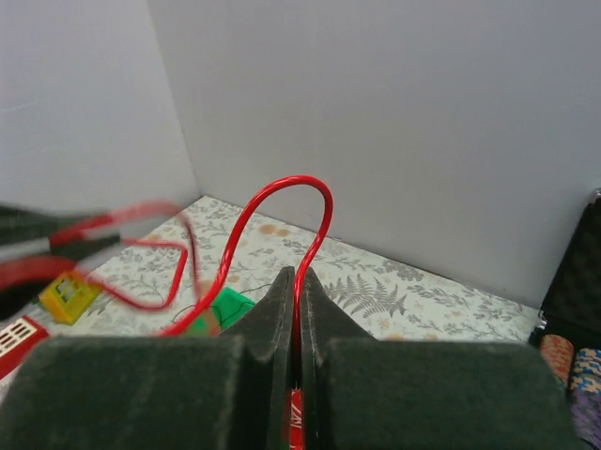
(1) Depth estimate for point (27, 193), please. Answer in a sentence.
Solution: The depth is 0.665 m.
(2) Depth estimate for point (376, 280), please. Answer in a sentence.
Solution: The depth is 0.679 m.
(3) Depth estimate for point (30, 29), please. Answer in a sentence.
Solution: The depth is 0.589 m.
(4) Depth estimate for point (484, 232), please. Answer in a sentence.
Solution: The depth is 0.587 m.
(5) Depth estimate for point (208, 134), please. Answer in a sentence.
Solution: The depth is 0.827 m.
